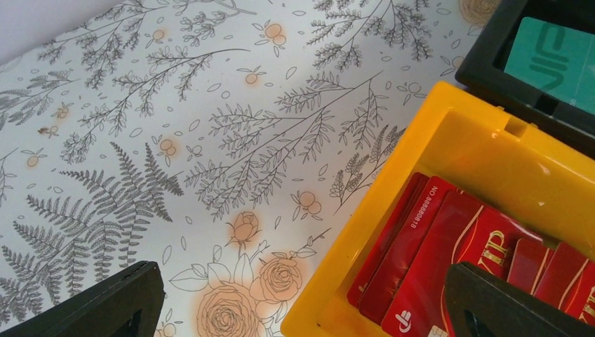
**If this photo were mirrored side-to-side, on which side of centre would the red credit card located at (416,185) be: right or left?**
left

**Someone told to hand over the left one of the red credit card located at (416,185) and the teal card located at (550,62), as seen in this photo, gives the red credit card located at (416,185). Was that wrong?**
no

